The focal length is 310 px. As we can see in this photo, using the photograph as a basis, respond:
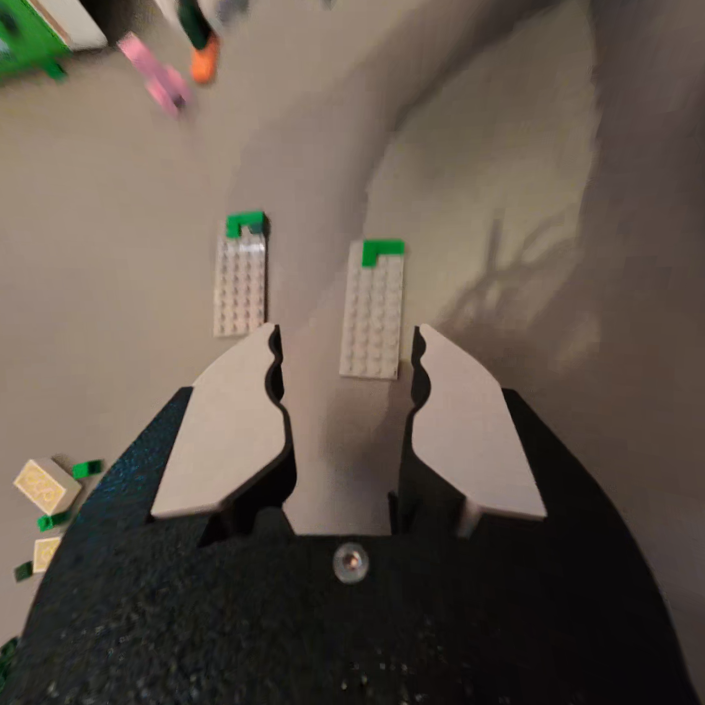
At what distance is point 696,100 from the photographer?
17.7 cm

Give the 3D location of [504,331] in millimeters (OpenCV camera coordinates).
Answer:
(82, -12, 168)

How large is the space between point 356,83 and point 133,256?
19.5 cm

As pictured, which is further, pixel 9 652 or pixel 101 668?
pixel 9 652

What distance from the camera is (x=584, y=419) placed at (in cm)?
15.5

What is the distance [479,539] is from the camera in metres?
0.063

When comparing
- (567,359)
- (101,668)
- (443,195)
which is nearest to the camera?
(101,668)

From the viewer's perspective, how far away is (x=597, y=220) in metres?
0.172

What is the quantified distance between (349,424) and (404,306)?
0.242 ft

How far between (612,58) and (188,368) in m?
0.322

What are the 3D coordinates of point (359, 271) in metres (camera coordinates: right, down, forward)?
(0.004, -0.049, 0.183)

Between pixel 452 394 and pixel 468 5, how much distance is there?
285 mm

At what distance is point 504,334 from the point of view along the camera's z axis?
16.7 centimetres

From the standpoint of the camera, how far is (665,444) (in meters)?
0.148

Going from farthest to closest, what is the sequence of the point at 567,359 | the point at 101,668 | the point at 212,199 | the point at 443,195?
the point at 212,199, the point at 443,195, the point at 567,359, the point at 101,668

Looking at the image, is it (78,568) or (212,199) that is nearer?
(78,568)

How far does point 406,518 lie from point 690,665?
126mm

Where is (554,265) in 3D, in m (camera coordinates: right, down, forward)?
(0.111, -0.048, 0.170)

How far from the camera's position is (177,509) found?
60 millimetres

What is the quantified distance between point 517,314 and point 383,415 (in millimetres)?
91

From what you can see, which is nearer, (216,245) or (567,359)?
(567,359)

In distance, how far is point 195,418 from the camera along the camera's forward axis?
0.080 metres

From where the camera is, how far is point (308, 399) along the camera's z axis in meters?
0.175
